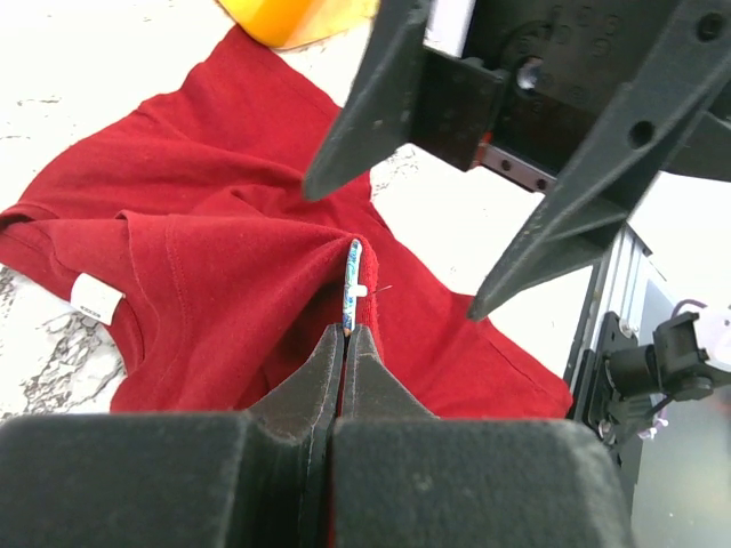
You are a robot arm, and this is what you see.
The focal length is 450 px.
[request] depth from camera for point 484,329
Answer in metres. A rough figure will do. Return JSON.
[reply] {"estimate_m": 0.50}
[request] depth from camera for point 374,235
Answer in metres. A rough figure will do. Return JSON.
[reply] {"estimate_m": 0.46}
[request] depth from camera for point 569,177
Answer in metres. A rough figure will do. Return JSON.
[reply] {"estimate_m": 0.15}
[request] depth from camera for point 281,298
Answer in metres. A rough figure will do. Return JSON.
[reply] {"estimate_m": 0.19}
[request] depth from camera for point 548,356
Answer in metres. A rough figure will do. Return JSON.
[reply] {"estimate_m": 0.55}
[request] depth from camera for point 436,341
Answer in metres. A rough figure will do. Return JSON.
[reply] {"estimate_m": 0.45}
